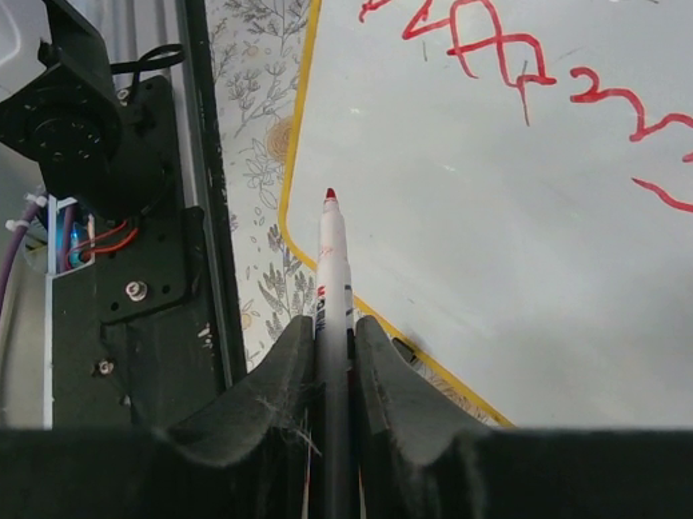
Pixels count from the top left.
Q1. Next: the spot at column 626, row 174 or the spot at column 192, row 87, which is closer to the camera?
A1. the spot at column 626, row 174

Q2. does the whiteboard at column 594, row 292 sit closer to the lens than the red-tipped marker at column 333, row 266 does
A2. no

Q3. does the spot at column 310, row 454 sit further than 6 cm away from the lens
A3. yes

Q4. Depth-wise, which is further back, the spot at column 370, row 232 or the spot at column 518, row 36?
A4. the spot at column 370, row 232

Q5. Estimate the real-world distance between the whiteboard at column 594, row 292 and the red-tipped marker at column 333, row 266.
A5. 12.2 cm

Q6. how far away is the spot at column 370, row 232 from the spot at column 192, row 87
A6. 24.5 cm

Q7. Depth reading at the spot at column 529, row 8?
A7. 20.4 cm

